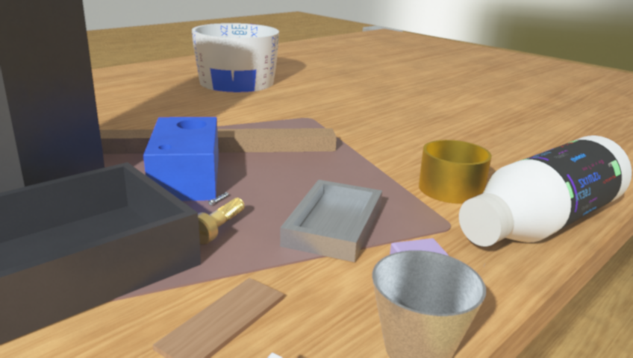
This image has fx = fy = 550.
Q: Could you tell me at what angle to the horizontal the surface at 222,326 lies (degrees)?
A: 0 degrees
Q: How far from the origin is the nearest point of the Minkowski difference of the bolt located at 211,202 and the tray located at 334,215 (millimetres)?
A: 60 millimeters
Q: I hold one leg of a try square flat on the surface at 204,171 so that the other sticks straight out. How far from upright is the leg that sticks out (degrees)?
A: 90 degrees
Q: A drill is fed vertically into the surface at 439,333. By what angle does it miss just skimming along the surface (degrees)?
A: 13 degrees
